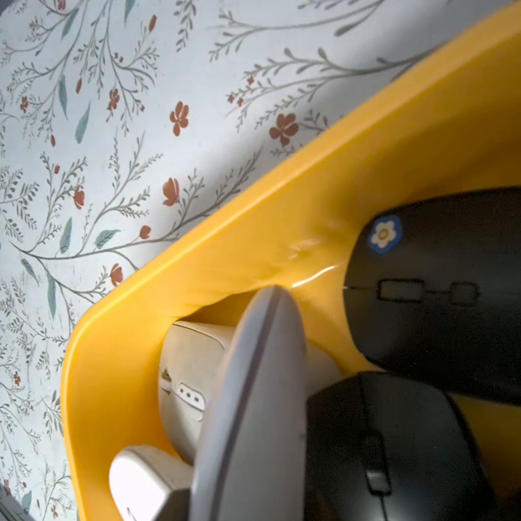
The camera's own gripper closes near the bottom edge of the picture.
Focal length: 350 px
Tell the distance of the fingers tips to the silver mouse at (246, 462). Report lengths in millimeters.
31
